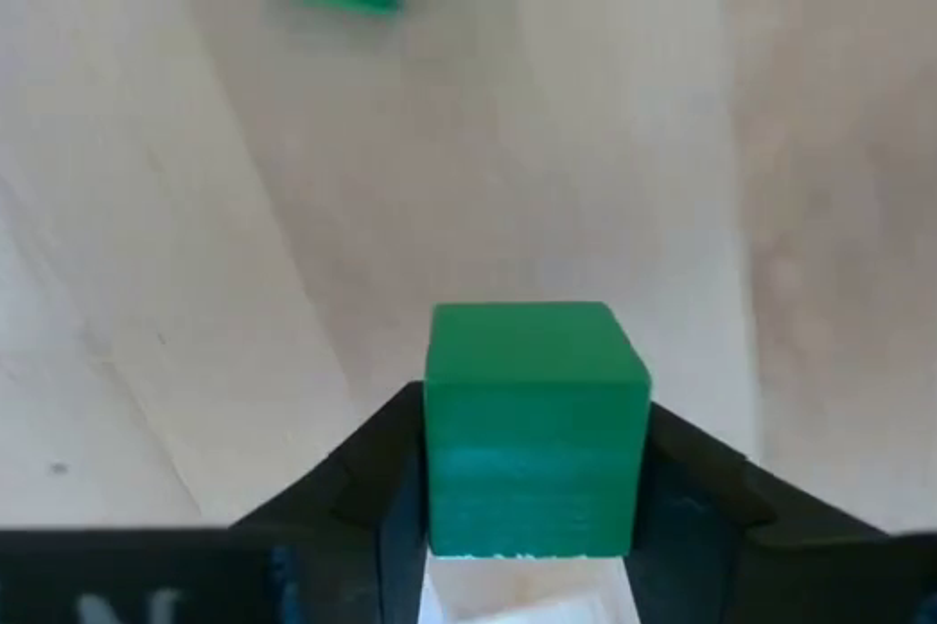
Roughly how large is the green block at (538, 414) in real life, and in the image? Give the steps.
Actual size ≈ 4.0 cm
Endpoints: (538, 303), (538, 556)
Size in the image = 556 - 303 = 253 px
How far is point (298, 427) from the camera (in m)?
0.140
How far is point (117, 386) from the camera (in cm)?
13.3
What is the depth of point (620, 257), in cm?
13.0
